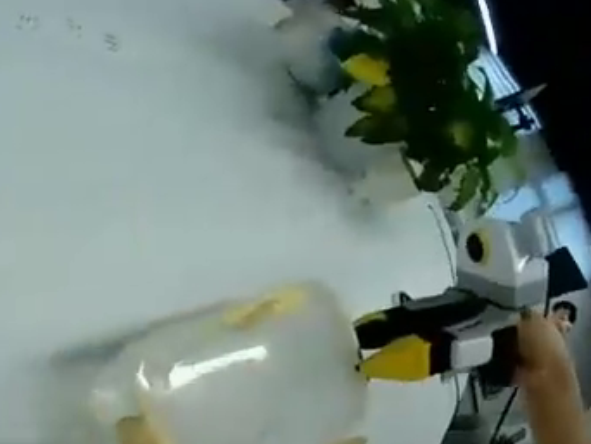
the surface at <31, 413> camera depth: 5 in.
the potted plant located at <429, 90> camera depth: 17 in.
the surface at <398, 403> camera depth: 17 in.
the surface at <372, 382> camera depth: 16 in.
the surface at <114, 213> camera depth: 9 in.
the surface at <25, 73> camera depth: 8 in.
